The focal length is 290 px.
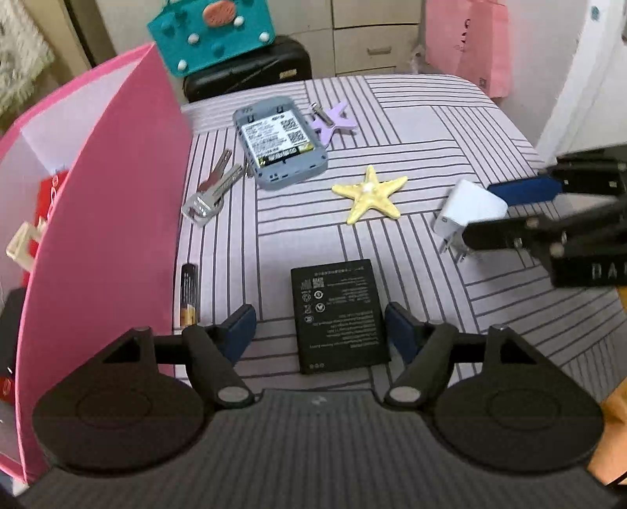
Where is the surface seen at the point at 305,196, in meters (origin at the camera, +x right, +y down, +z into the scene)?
(-0.008, -0.033, 0.214)

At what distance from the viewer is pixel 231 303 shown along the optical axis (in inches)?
6.81

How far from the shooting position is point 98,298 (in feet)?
0.317

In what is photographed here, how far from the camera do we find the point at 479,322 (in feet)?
0.509

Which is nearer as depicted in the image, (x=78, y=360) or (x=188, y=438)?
(x=188, y=438)

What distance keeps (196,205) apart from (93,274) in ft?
0.380

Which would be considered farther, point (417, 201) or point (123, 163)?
point (417, 201)

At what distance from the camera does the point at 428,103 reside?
0.276 metres

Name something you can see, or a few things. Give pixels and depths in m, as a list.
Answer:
- flat black battery [339,315]: 0.157 m
- yellow starfish [370,194]: 0.197 m
- grey router [280,143]: 0.230 m
- purple starfish clip [333,121]: 0.241 m
- pink box [106,219]: 0.112 m
- pink bag [471,39]: 0.548 m

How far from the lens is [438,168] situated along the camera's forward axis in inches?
8.78

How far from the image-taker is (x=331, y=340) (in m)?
0.150

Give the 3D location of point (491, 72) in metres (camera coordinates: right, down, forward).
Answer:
(0.428, -0.413, 0.531)

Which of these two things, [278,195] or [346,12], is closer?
[278,195]

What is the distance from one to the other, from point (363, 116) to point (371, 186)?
107 mm

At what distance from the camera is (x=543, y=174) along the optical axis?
0.148 m

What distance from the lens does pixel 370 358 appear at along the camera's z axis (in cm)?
14.5

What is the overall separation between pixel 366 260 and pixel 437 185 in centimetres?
9.3

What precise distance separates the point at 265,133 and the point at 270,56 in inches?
22.82
